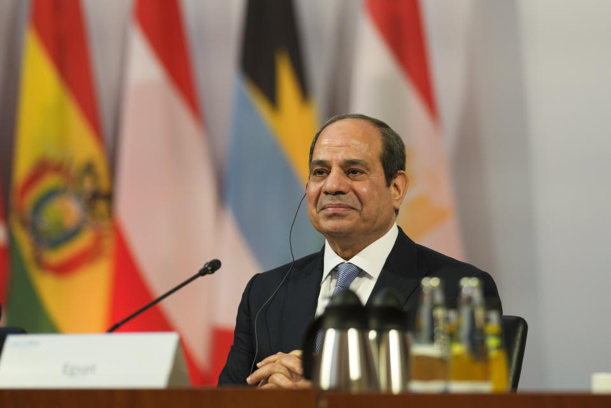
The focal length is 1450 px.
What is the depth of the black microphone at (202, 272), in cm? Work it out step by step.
Edges: (106, 330), (221, 263)
Actual size across the line of sight ≈ 38.8 cm
Size in pixels = sqrt((221 - 106)^2 + (330 - 263)^2) = 133 px
Distance = focal length * actual size / size in pixels = 1450 * 38.8 / 133 = 423.0 cm
